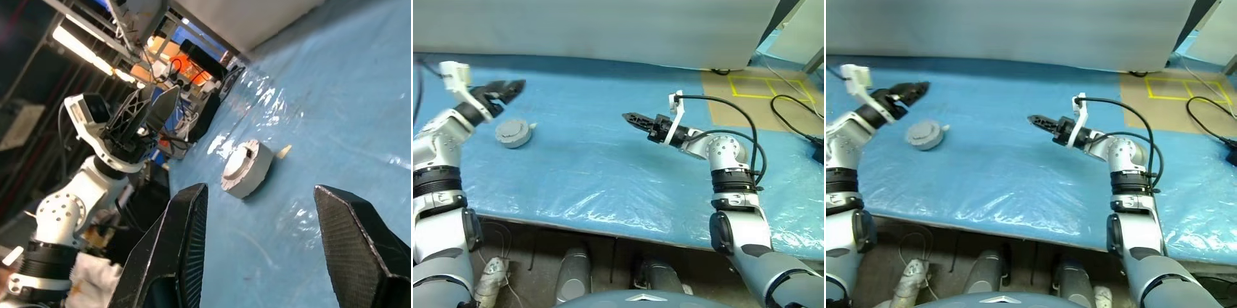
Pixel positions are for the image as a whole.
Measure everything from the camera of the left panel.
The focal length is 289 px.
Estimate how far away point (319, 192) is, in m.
0.099
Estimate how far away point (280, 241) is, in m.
0.304
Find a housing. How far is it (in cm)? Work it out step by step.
Pixel: (246, 170)
Opposite edges: (231, 194), (261, 142)
Apparent span = √((261 - 231)² + (194 - 142)²) = 60 px
Physical span ≈ 8.4 cm
Depth = focal length · physical span / apparent span = 289 · 8.4 / 60 = 40.5 cm
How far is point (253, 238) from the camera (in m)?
0.356
